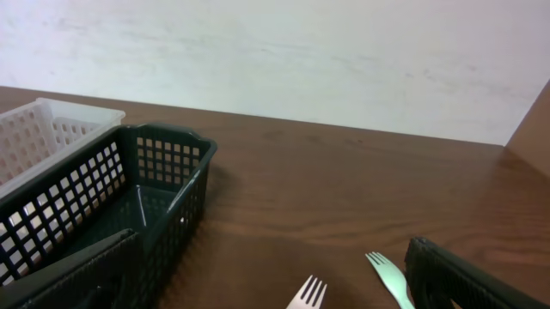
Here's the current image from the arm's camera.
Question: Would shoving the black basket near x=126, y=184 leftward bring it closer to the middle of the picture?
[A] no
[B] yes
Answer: A

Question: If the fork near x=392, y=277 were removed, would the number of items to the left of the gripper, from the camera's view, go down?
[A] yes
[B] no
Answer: B

